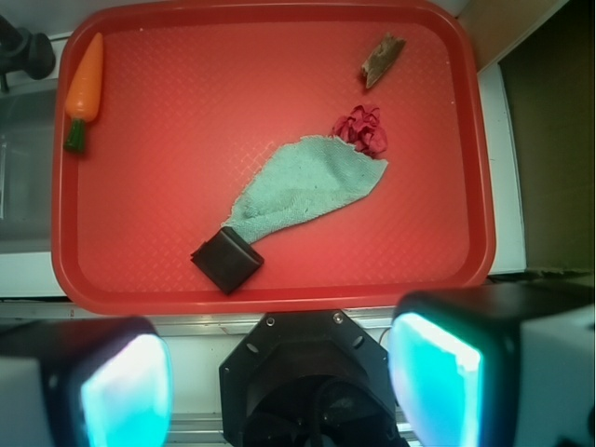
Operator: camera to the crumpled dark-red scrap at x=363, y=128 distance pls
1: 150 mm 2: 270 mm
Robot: 2
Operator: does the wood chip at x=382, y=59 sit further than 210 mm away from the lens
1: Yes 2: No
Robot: 1
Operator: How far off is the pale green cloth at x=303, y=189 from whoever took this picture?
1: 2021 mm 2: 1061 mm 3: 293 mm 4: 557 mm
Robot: 3
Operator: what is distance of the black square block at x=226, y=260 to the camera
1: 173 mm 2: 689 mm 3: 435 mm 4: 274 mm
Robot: 4
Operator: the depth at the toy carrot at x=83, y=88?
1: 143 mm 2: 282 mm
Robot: 2
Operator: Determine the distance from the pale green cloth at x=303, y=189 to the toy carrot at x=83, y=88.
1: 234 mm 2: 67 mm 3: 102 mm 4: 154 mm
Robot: 1
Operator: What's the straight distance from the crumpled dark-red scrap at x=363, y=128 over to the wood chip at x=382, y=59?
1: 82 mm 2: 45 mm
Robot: 1
